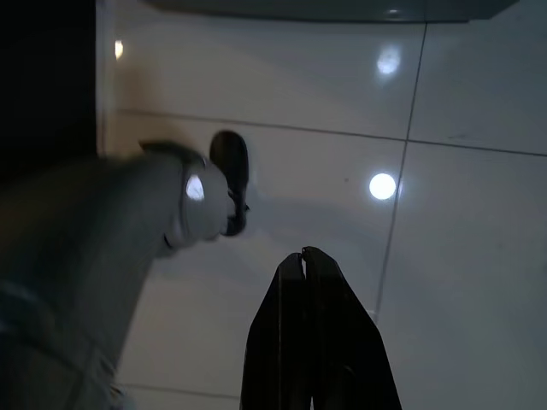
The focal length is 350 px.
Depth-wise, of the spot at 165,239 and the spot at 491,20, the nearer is the spot at 165,239.
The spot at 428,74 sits 568 mm from the camera.
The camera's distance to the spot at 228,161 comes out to 595 mm.
